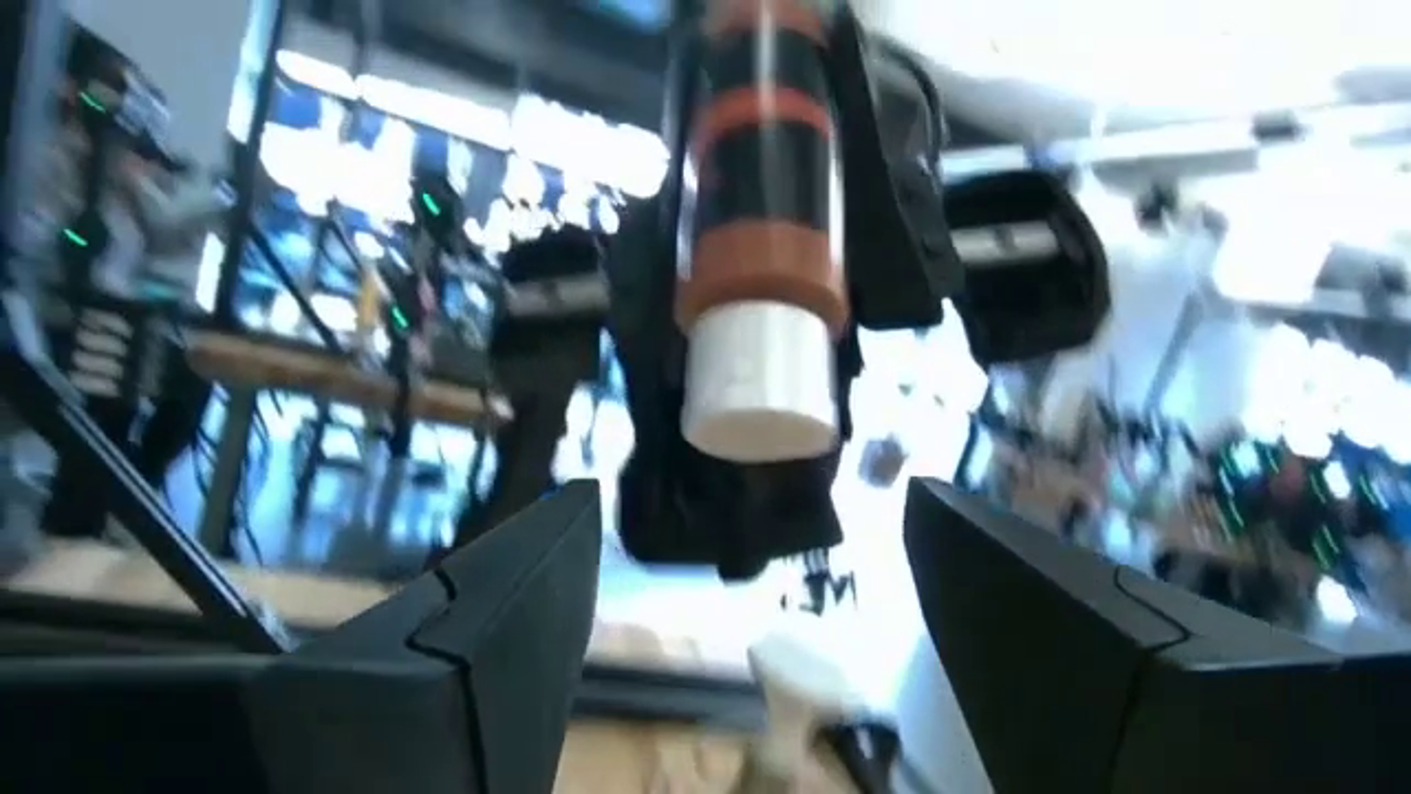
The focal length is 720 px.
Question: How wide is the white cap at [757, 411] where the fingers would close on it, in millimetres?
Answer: 26 millimetres

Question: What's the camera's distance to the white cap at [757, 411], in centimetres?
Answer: 12.0 centimetres

